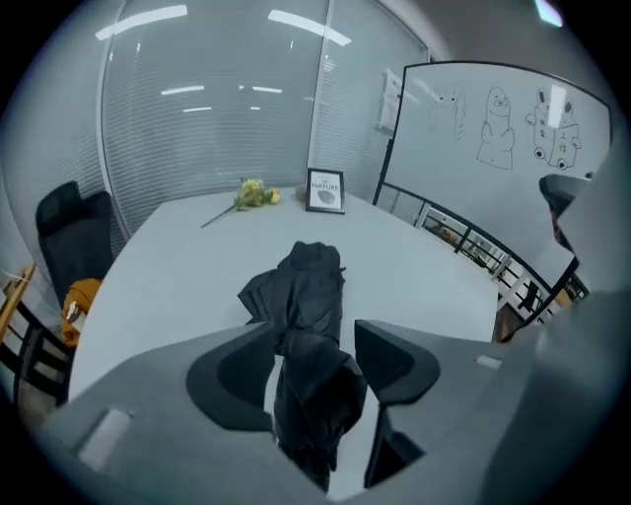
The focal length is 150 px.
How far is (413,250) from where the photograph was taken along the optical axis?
15.88 inches

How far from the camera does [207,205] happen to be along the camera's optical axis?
20.32 inches

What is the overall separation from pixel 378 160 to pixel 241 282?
1295 millimetres

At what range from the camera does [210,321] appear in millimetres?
179

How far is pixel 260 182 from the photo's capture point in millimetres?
559

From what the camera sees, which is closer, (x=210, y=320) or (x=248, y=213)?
(x=210, y=320)

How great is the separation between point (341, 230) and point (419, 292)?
0.892ft

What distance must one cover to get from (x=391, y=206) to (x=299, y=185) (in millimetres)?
1138

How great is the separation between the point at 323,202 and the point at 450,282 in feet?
1.579

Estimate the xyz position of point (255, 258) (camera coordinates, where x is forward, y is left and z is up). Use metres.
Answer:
(0.300, 0.125, -0.019)

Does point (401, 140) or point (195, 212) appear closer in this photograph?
point (195, 212)

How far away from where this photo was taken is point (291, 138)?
68.6 cm

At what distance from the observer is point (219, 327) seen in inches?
6.86

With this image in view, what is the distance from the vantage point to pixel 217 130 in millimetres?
498

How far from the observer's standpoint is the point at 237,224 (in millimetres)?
411

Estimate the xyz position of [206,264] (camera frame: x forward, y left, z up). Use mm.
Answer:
(266, 224, -31)

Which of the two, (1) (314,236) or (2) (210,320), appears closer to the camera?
(2) (210,320)
